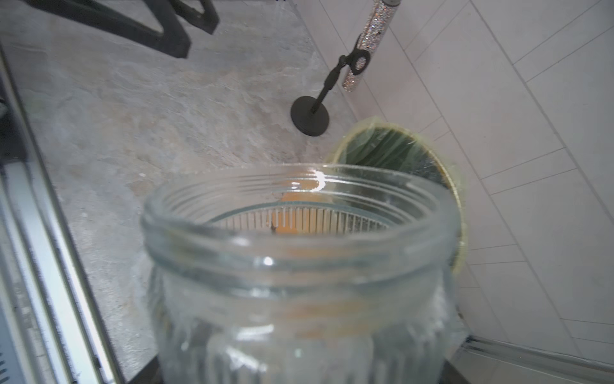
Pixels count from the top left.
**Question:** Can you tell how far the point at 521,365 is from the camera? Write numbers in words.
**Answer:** Four hundred ninety-seven millimetres

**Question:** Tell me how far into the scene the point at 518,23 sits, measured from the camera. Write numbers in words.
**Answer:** Three hundred sixty-four millimetres

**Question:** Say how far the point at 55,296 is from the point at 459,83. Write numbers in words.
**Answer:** Eight hundred nineteen millimetres

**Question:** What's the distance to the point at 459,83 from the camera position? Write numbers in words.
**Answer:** Four hundred fifty-two millimetres

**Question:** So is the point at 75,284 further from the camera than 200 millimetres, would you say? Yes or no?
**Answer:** Yes

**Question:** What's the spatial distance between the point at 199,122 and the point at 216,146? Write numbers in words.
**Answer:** Sixty-eight millimetres

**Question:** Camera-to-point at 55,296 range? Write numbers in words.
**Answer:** Three hundred thirty-eight millimetres

